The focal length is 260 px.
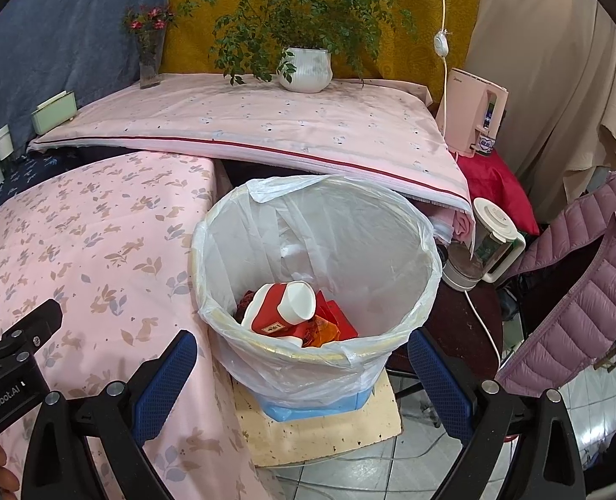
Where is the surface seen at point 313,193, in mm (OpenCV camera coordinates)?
(8, -75, 343)

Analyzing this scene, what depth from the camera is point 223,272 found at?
0.289m

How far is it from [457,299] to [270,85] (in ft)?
2.661

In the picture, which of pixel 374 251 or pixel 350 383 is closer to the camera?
pixel 350 383

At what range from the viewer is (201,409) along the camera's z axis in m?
0.150

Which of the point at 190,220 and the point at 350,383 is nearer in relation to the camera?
the point at 350,383

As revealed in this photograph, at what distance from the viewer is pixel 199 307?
0.190 meters

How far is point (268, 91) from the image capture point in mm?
641

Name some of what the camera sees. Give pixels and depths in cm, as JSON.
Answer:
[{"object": "trash", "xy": [291, 310], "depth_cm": 30.0}, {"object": "lined bin", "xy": [422, 234], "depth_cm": 27.3}]

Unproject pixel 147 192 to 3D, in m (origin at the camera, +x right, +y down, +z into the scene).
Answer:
(-0.229, -0.085, 0.320)

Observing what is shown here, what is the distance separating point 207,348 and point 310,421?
252mm

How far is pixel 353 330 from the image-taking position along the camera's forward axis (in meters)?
0.397

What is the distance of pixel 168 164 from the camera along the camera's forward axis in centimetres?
38.0

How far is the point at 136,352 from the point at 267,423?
0.261 meters

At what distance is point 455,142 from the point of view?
60.3 cm

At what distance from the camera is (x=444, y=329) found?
52.0 cm

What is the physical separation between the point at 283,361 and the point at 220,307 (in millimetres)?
64

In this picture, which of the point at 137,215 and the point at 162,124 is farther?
the point at 162,124
